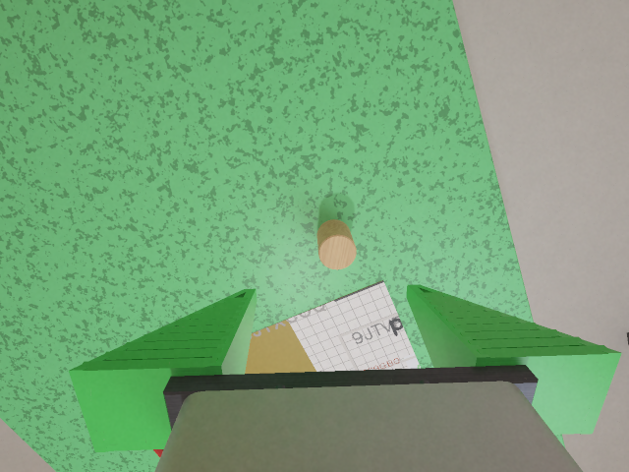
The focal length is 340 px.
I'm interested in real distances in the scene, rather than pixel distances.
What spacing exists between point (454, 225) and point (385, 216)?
0.079 m

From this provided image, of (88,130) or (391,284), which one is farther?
(391,284)

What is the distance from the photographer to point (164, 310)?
0.411 m

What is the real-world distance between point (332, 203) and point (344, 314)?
0.141m

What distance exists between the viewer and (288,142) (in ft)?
1.135

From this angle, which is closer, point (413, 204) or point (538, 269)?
point (413, 204)

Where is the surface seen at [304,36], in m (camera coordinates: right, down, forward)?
(-0.009, -0.183, 0.314)

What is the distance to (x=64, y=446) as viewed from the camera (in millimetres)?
485

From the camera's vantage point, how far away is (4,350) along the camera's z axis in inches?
16.76

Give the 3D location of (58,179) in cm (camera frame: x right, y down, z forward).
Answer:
(-26.5, -5.9, 35.4)

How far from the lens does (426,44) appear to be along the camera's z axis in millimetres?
318

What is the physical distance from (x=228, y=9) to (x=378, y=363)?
42.5 centimetres

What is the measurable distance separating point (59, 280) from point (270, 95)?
321 mm

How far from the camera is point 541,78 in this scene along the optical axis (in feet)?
3.701

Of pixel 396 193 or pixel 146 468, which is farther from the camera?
pixel 146 468

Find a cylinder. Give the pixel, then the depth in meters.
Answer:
(335, 245), 0.332 meters

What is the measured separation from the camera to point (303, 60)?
1.051 ft

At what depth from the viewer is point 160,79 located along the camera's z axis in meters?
0.323
